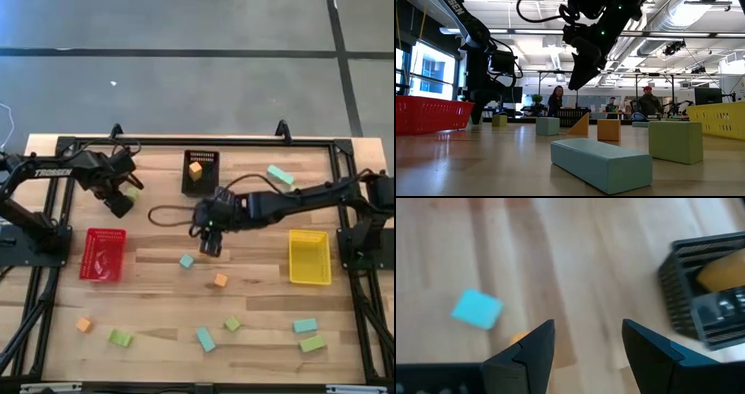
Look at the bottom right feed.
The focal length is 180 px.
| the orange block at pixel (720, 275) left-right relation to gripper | Right. |
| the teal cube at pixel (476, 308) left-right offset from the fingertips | Left: 10.3 centimeters. |
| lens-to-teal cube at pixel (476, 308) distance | 16.8 centimeters. |
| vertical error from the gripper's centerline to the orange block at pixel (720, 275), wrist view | Up: 0.6 centimeters. |
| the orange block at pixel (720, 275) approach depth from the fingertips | 11.1 centimeters. |
